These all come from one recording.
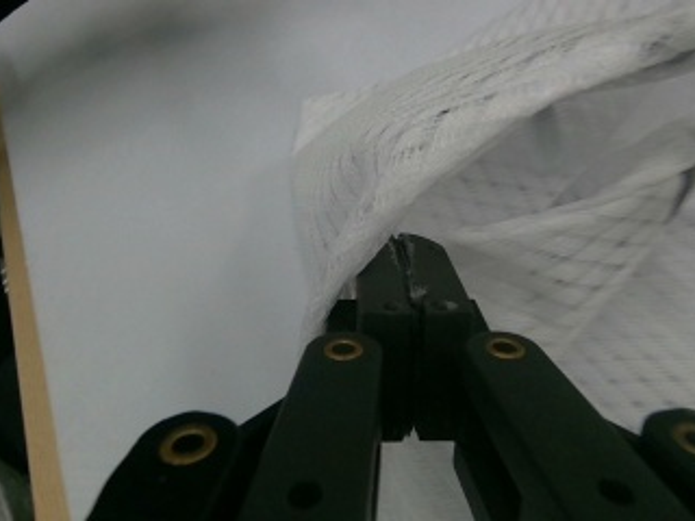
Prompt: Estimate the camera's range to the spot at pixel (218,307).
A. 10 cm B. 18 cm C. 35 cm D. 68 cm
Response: B

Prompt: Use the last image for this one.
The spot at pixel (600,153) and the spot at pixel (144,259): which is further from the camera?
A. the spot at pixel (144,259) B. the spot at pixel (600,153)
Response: A

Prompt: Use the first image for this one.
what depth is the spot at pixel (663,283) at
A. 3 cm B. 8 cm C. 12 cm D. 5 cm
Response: C

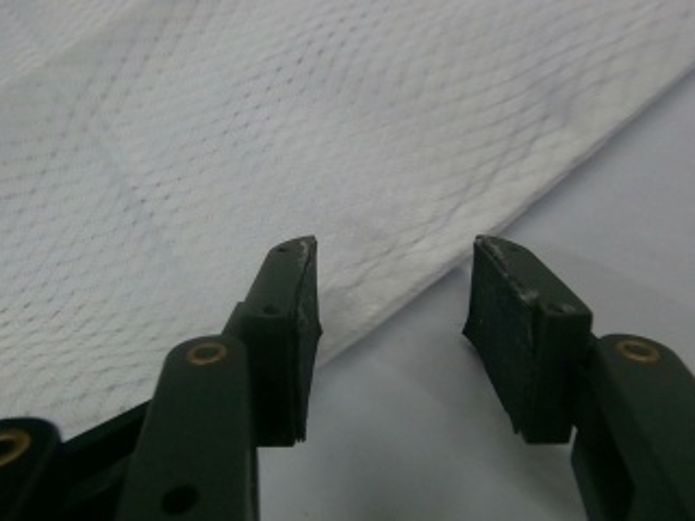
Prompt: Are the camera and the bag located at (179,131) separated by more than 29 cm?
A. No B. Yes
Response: A

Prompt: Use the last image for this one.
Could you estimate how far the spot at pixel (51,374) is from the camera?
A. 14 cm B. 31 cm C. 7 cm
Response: A

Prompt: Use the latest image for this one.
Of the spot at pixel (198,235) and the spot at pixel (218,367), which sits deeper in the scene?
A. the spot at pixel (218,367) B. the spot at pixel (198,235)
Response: B

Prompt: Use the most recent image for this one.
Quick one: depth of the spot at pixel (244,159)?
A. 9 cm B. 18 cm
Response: B

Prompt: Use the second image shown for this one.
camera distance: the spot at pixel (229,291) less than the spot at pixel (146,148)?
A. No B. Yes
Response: B

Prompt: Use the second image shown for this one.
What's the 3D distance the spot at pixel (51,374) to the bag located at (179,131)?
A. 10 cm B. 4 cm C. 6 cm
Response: A

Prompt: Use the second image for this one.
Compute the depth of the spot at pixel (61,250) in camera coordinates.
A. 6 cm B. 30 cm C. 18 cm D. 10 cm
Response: C

